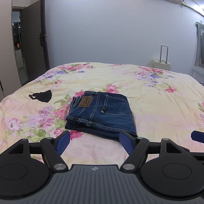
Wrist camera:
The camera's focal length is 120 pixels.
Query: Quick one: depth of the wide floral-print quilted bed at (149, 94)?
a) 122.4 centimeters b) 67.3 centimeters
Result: b) 67.3 centimeters
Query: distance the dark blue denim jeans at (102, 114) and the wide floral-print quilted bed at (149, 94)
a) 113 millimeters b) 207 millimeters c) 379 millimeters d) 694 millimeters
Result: c) 379 millimeters
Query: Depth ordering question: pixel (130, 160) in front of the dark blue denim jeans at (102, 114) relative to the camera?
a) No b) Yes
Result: b) Yes
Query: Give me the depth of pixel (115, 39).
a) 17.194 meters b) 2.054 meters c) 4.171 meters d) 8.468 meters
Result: b) 2.054 meters
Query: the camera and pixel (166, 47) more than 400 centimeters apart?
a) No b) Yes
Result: a) No
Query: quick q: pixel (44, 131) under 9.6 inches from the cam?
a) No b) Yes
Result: a) No
